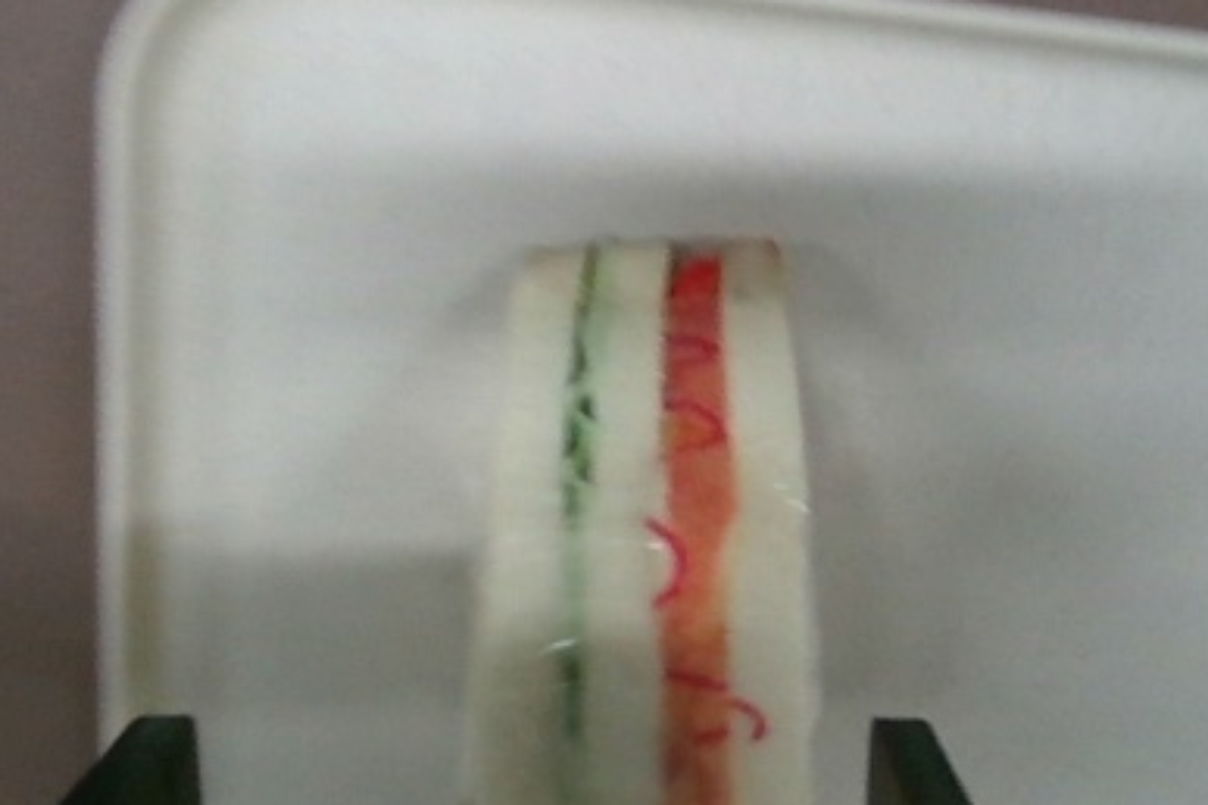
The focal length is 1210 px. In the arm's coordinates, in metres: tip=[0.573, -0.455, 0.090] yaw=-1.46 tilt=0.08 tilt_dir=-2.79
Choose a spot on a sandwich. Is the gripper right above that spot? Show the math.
Sandwich: pixel (653, 619)
Spot straight below the gripper: (547, 687)
Error right in the picture: about 0.016 m
Error up in the picture: about 0.005 m
Picture right, in the arm's axes = (cos(yaw), sin(yaw)) = (cos(-1.46), sin(-1.46)) = (0.111, -0.994)
Picture up, in the arm's axes = (-sin(yaw), cos(yaw)) = (0.994, 0.111)
Move = error right * picture right + error up * picture up = 0.016 * (0.111, -0.994) + 0.005 * (0.994, 0.111) = (0.007, -0.015) m
Target = tip + move = (0.573, -0.455) + (0.007, -0.015) = (0.580, -0.470) m
Length of the move = sqrt(0.007^2 + (-0.015)^2) = 0.017 m
Lined up (within 0.02 m)? 0.017 < 0.02, so yes
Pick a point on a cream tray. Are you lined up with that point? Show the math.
Cream tray: pixel (1187, 369)
Spot straight below the gripper: (547, 687)
Error right in the picture: about 0.122 m
Error up in the picture: about 0.030 m
Picture right, in the arm's axes = (cos(yaw), sin(yaw)) = (cos(-1.46), sin(-1.46)) = (0.111, -0.994)
Picture up, in the arm's axes = (-sin(yaw), cos(yaw)) = (0.994, 0.111)
Move = error right * picture right + error up * picture up = 0.122 * (0.111, -0.994) + 0.030 * (0.994, 0.111) = (0.043, -0.118) m
Target = tip + move = (0.573, -0.455) + (0.043, -0.118) = (0.616, -0.573) m
Length of the move = sqrt(0.043^2 + (-0.118)^2) = 0.126 m
Lined up (within 0.02 m)? 0.126 >= 0.02, so no
